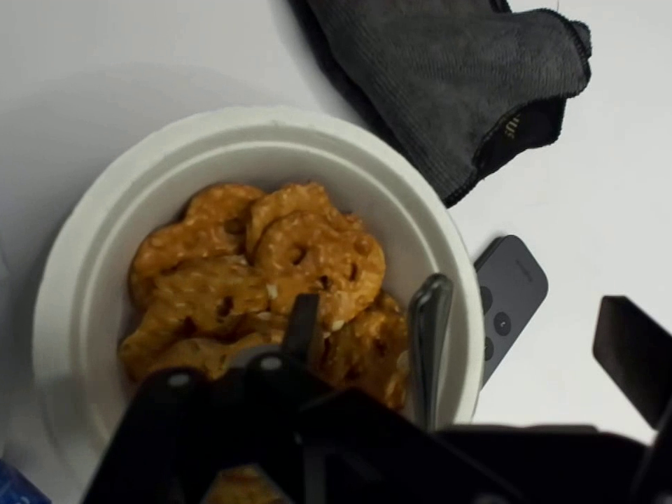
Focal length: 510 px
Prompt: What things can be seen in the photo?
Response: White bowl, brown pretzel-like snacks, shiny metal utensil handle, dark grey cloth, dark remote, black gripper, part of something blue

Prompt: Can you tell how far the round white bowl at (61, 293) is from the camera? Round it.
Response: Maybe 14 centimetres.

Prompt: Roughly how far is the spot at (488, 358) from the round white bowl at (61, 293) in the actual scene? Round it.
Response: The distance is about 21 centimetres.

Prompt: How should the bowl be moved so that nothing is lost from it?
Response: Keep it level and move it slowly so the contents don't spill.

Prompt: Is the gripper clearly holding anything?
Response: No, it reaches over the bowl of snacks, but it can't be clearly seen gripping anything.

Prompt: Less than 6 centimetres from the camera: is that where the spot at (341, 451) is? (yes/no)
Response: no

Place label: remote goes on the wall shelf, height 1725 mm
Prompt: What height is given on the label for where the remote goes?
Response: 1725 mm

Prompt: Tell me the distance between the spot at (428, 344) and the spot at (341, 451). Round it.
Response: Estimated: 7 centimetres.

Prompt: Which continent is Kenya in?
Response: Kenya is in Africa.

